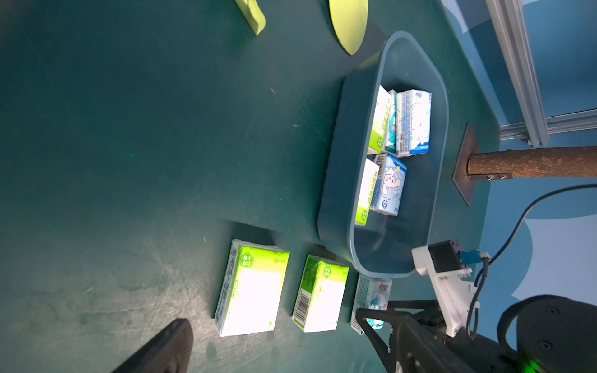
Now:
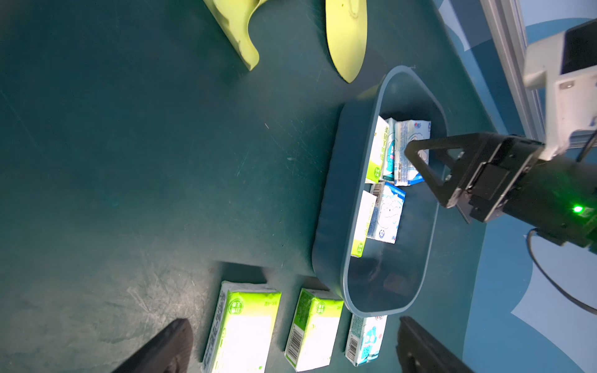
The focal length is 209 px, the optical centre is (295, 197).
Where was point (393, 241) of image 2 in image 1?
[396, 212]
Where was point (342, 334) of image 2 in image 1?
[347, 302]
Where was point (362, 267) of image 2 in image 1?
[367, 235]
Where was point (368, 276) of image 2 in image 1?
[373, 245]
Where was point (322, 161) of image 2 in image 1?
[326, 131]
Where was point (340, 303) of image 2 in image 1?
[346, 268]
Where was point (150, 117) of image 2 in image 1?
[164, 74]
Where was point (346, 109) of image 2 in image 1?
[348, 79]
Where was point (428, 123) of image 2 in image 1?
[429, 94]
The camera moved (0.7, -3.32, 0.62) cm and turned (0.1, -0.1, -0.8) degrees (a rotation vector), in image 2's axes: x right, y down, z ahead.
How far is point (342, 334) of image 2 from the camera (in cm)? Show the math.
In image 1: (347, 302)
Lens distortion: small, but non-square pixels can throw off triangulation
Depth ≈ 28.8 cm
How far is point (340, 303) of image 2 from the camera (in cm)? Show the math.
In image 1: (346, 268)
Lens distortion: small, but non-square pixels can throw off triangulation
Depth ≈ 24.2 cm
